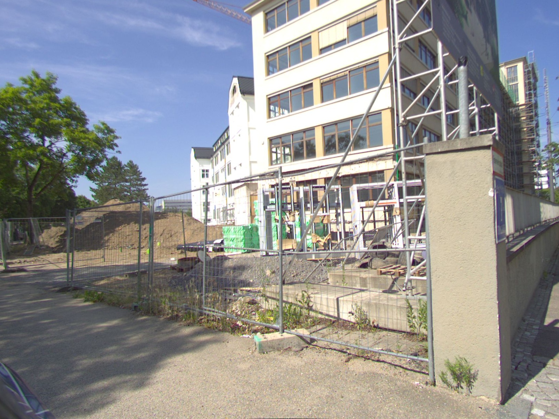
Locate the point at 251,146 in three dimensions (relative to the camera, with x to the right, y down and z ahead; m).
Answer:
(-3.51, -7.81, 44.33)

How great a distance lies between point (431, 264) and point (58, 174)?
80.7 ft

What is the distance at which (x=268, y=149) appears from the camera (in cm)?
3176

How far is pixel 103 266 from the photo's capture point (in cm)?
1527

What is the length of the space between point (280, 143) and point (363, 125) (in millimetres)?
26654

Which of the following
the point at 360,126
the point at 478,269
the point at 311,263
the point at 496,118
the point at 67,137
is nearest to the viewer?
the point at 360,126

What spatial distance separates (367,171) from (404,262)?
63.0 feet

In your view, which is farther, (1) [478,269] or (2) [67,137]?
(2) [67,137]

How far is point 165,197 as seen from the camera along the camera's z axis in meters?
6.16

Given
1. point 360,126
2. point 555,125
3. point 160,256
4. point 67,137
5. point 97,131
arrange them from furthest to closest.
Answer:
point 555,125 → point 97,131 → point 67,137 → point 160,256 → point 360,126

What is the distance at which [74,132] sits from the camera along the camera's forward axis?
2278 centimetres

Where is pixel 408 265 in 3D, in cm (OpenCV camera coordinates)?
(251, 106, 666)

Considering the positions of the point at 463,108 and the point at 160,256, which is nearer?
the point at 463,108

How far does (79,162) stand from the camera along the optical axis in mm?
22232

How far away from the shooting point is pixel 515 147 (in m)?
62.4

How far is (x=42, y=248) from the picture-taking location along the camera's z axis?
75.0 ft

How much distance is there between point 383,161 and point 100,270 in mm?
18710

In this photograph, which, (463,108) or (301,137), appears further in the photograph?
(301,137)

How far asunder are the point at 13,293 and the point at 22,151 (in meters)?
15.6

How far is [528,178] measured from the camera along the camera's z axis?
202 feet

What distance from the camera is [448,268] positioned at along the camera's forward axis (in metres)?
6.71

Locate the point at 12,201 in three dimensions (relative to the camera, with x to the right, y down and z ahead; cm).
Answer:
(-3879, -112, 5208)

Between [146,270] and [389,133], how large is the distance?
18.3 meters
